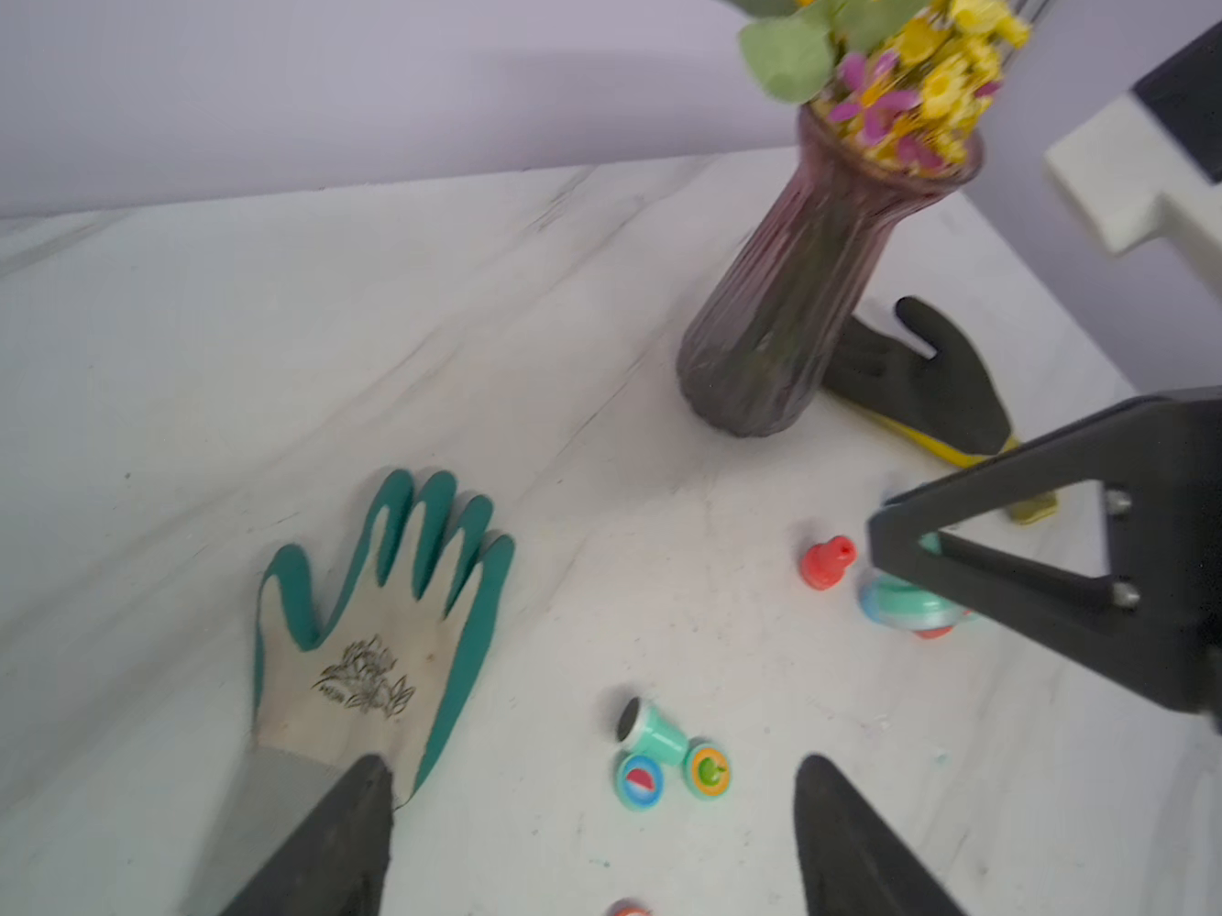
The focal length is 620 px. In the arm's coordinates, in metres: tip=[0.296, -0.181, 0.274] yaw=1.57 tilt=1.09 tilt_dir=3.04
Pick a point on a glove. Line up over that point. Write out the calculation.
Glove: pixel (384, 652)
Spot straight below the gripper: (500, 870)
Gap right in the image ≈ -0.071 m
Gap up in the image ≈ 0.091 m
Image right, in the arm's axes = (cos(yaw), sin(yaw)) = (cos(1.57), sin(1.57)) = (0.001, 1.000)
Image up, in the arm's axes = (-sin(yaw), cos(yaw)) = (-1.000, 0.001)
Move = gap right * image right + gap up * image up = -0.071 * (0.001, 1.000) + 0.091 * (-1.000, 0.001) = (-0.091, -0.071) m
Goal = tip + move = (0.296, -0.181) + (-0.091, -0.071) = (0.205, -0.252) m
Length of the move = sqrt((-0.091)^2 + (-0.071)^2) = 0.115 m
Lined up before the move (within 0.02 m)? 0.115 >= 0.02, so no
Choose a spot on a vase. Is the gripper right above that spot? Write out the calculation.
Vase: pixel (784, 317)
Spot straight below the gripper: (500, 870)
Gap right in the image ≈ 0.142 m
Gap up in the image ≈ 0.262 m
Image right, in the arm's axes = (cos(yaw), sin(yaw)) = (cos(1.57), sin(1.57)) = (0.001, 1.000)
Image up, in the arm's axes = (-sin(yaw), cos(yaw)) = (-1.000, 0.001)
Move = gap right * image right + gap up * image up = 0.142 * (0.001, 1.000) + 0.262 * (-1.000, 0.001) = (-0.262, 0.142) m
Goal = tip + move = (0.296, -0.181) + (-0.262, 0.142) = (0.034, -0.039) m
Length of the move = sqrt((-0.262)^2 + 0.142^2) = 0.298 m
Lined up (within 0.02 m)? 0.298 >= 0.02, so no
